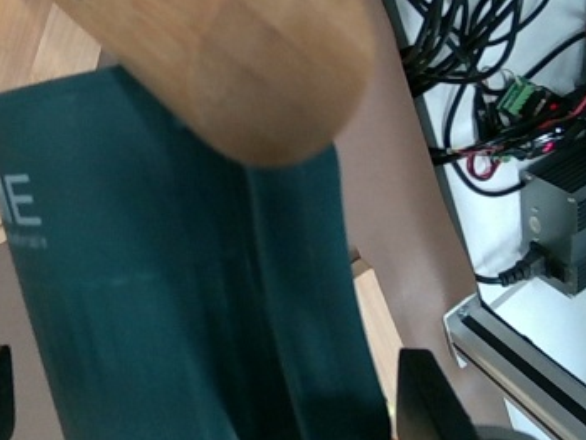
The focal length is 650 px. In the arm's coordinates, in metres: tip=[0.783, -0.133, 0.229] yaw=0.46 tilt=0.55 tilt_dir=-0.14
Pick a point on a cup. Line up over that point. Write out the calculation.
Cup: at (173, 301)
Where the gripper would land: (204, 386)
Error right in the picture ≈ -0.014 m
Error up in the picture ≈ 0.045 m
Picture right, in the arm's axes = (cos(yaw), sin(yaw)) = (cos(0.46), sin(0.46)) = (0.896, 0.444)
Picture up, in the arm's axes = (-sin(yaw), cos(yaw)) = (-0.444, 0.896)
Move = error right × picture right + error up × picture up = -0.014 × (0.896, 0.444) + 0.045 × (-0.444, 0.896) = (-0.033, 0.034) m
Goal = tip + move = (0.783, -0.133) + (-0.033, 0.034) = (0.750, -0.099) m
Distance to move = √((-0.033)² + 0.034²) = 0.047 m
Lined up before the move (within 0.02 m)? 0.047 ≥ 0.02, so no
